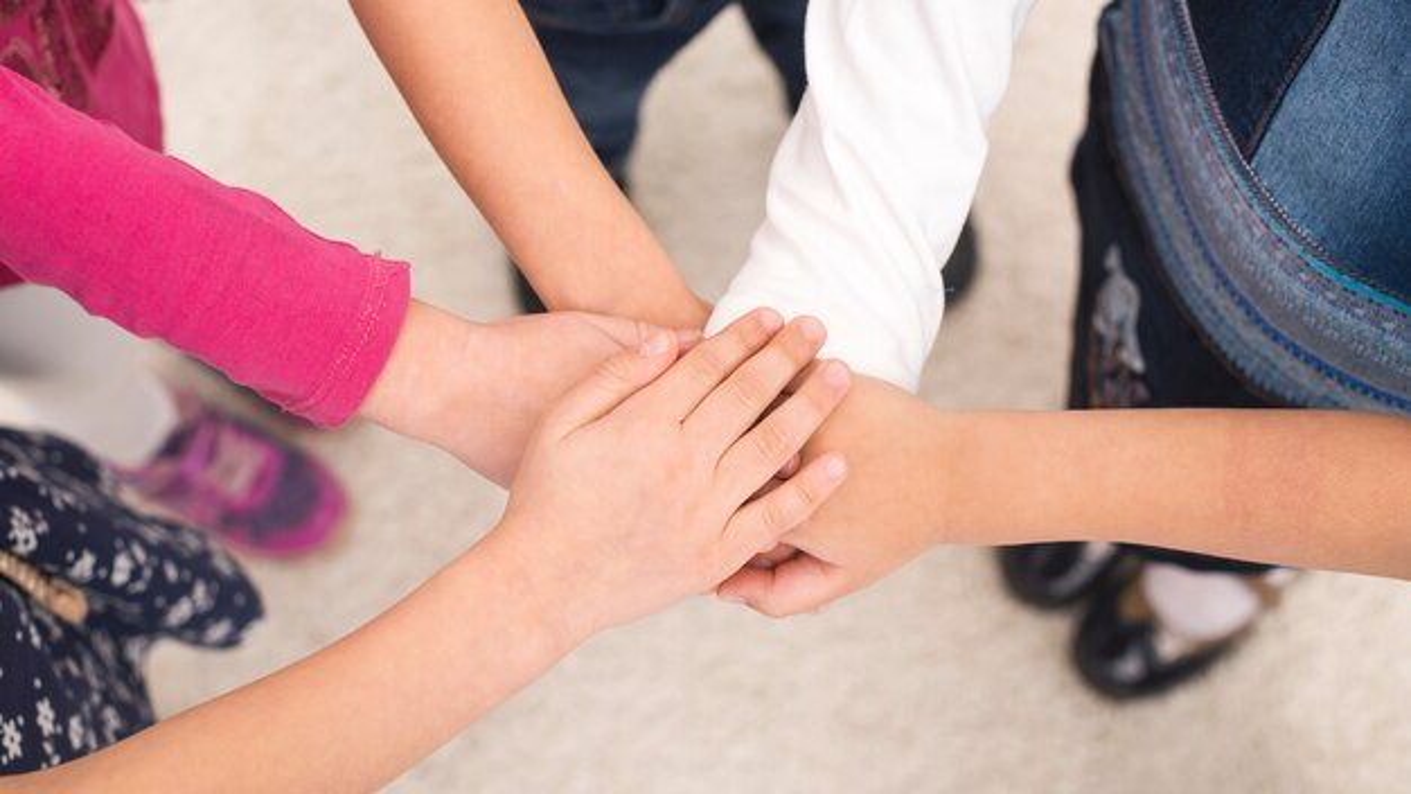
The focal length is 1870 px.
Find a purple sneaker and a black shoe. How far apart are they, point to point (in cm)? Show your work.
Purple sneaker: at (242, 483), depth ≈ 137.5 cm
Black shoe: at (1137, 646), depth ≈ 134.9 cm
Difference in the image plane ≈ 66.1 cm
Depth difference = 137.5 − 134.9 = 2.6 cm
Distance = √(difference in the image plane² + depth difference²) = √(66.1² + 2.6²) = 66.2 cm
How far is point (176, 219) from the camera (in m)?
0.91
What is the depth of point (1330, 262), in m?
0.93
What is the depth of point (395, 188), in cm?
154.1
